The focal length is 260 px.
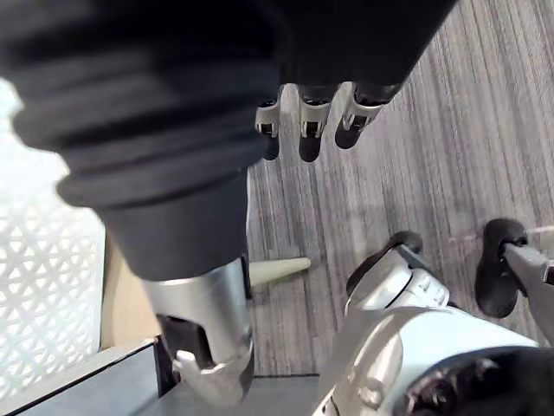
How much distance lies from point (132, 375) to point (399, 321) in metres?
0.691

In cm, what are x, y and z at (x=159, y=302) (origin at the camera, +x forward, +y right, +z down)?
(7.1, -2.9, 2.3)

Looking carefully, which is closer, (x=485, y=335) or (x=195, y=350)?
(x=195, y=350)

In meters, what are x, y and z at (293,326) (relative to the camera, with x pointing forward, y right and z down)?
(0.606, 0.054, 0.251)

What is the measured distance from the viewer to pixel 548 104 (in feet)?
1.644

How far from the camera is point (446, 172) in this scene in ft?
1.788

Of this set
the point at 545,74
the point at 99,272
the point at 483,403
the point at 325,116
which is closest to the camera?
the point at 483,403

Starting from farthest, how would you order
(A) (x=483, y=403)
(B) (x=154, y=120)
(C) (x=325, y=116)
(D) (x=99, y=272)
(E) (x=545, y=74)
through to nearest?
(E) (x=545, y=74), (D) (x=99, y=272), (C) (x=325, y=116), (A) (x=483, y=403), (B) (x=154, y=120)

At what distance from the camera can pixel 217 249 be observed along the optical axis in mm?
65

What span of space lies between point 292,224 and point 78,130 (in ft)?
1.908

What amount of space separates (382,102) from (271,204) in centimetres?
51.1

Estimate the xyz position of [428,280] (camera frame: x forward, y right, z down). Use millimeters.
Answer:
(224, 135, 54)

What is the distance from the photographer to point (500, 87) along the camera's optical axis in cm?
52.6

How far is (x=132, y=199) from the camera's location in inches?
2.16

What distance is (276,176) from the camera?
63.9 cm

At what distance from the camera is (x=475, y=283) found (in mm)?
521

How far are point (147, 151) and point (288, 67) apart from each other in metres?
0.043

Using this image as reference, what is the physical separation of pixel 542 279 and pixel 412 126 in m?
0.358

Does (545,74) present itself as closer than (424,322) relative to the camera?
No

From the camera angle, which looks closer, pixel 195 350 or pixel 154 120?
pixel 154 120

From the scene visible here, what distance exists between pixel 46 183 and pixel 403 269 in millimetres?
284

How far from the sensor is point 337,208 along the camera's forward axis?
598mm

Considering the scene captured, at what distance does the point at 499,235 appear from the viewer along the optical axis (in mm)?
489
